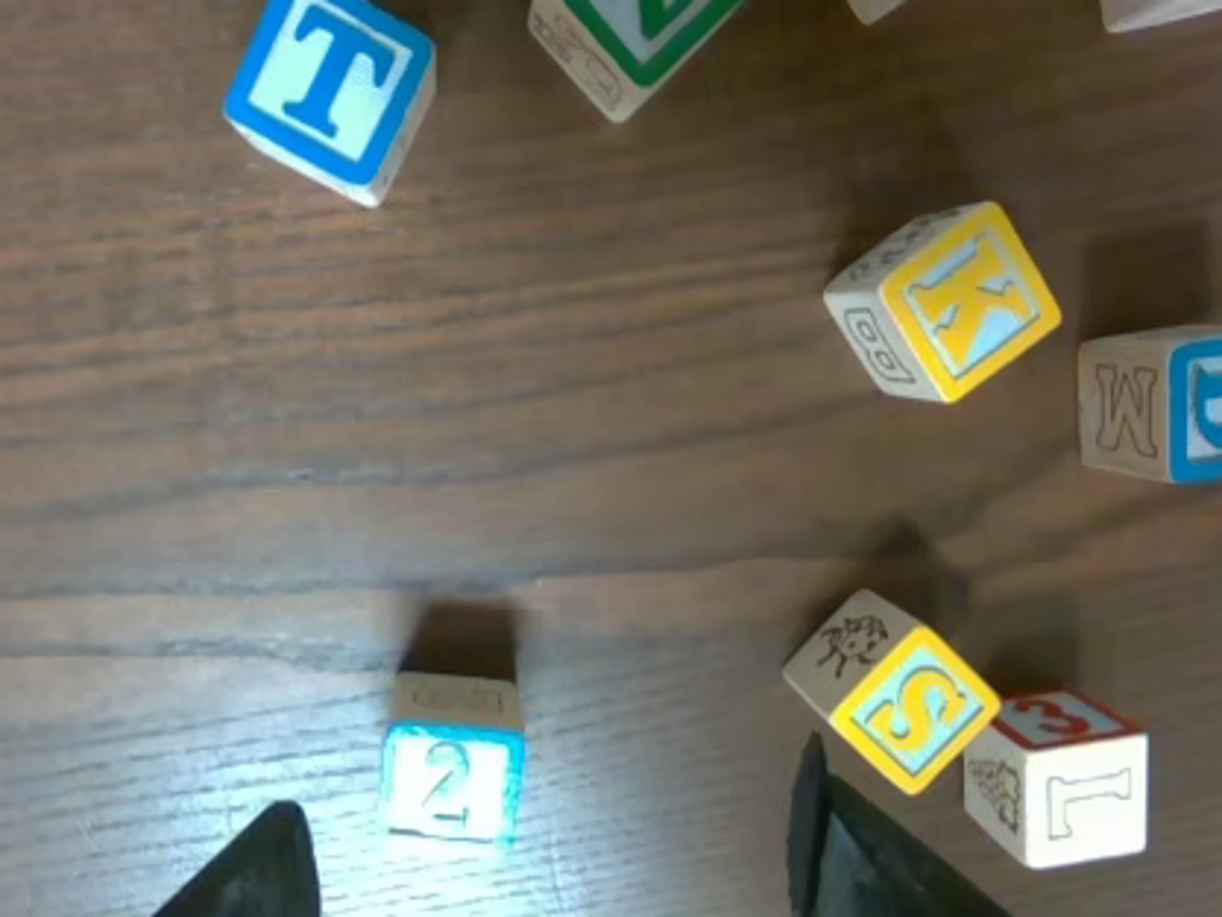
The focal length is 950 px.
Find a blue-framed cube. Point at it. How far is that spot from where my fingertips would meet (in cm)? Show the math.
Where the fingertips would meet: pixel (531, 872), depth ≈ 9.5 cm
Blue-framed cube: pixel (1191, 394), depth ≈ 19.9 cm
Ahead = object depth - fingertip depth = 19.9 - 9.5 = 10.4 cm
Right of the fingertips ≈ 13.9 cm
Down from the fingertips ≈ -6.2 cm
Distance = √(ahead² + right² + down²) = √(10.4² + 13.9² + (-6.2)²) = 18.4 cm
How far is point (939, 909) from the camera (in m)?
0.067
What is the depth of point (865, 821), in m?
0.081
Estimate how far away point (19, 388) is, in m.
0.206
